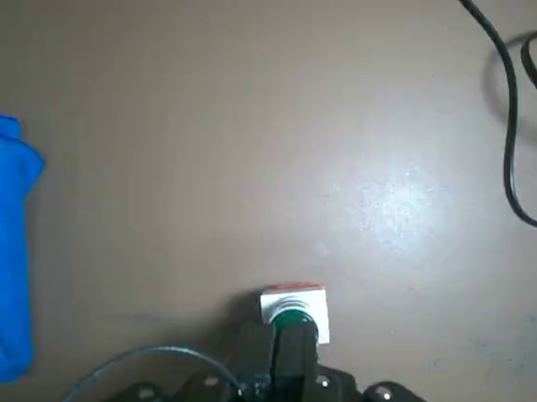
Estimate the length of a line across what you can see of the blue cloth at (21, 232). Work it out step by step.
Real size ~ 15.2 cm
Opposite edges: (21, 142), (21, 374)
Apparent size = 374 - 142 = 232 px
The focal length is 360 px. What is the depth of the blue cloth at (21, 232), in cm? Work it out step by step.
Distance from the camera = focal length * real size / apparent size = 360 * 15.2 / 232 = 23.6 cm
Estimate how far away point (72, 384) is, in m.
0.25
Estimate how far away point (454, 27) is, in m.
0.24
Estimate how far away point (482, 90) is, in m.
0.24
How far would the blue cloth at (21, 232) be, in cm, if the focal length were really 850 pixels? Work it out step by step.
Distance from the camera = focal length * real size / apparent size = 850 * 15.2 / 232 = 55.7 cm
